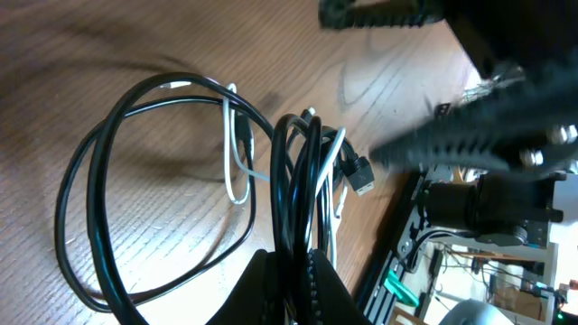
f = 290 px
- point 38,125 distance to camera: 16 cm.
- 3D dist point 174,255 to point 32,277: 8 cm.
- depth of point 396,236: 38 cm.
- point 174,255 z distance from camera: 21 cm.
